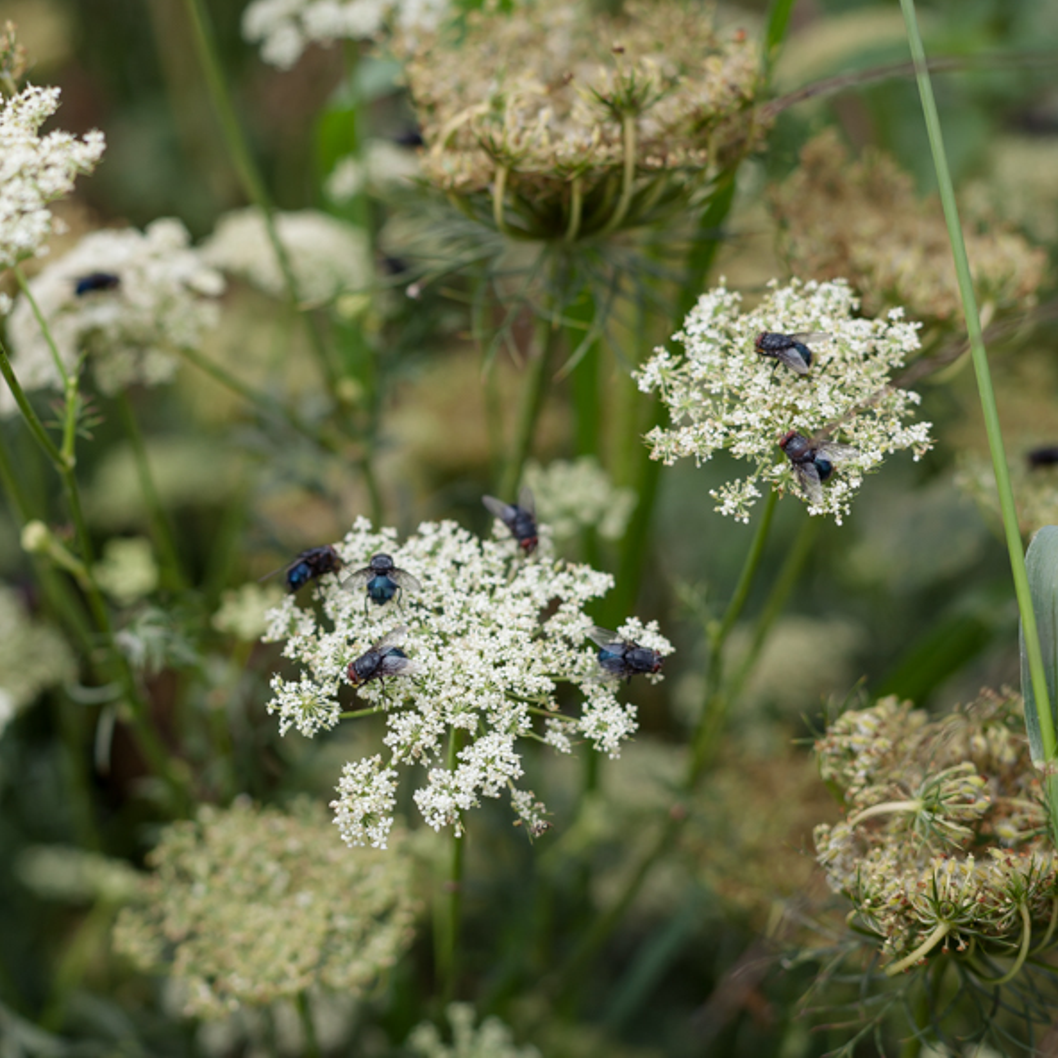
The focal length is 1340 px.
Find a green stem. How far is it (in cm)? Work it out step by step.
Pixel: (717, 651)
Endpoints: (688, 787), (771, 490)
Apparent size = √((771 - 688)² + (787 - 490)²) = 308 px
True size ≈ 5.7 cm
Depth = focal length × true size / apparent size = 1340 × 5.7 / 308 = 24.8 cm
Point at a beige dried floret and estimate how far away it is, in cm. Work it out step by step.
Pixel: (585, 111)
Endpoints: (420, 118), (756, 93)
Apparent size = √((756 - 420)² + (118 - 93)²) = 337 px
True size ≈ 5.5 cm
Depth = focal length × true size / apparent size = 1340 × 5.5 / 337 = 21.9 cm
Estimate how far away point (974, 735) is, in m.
0.21
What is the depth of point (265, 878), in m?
0.23
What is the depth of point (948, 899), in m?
0.18
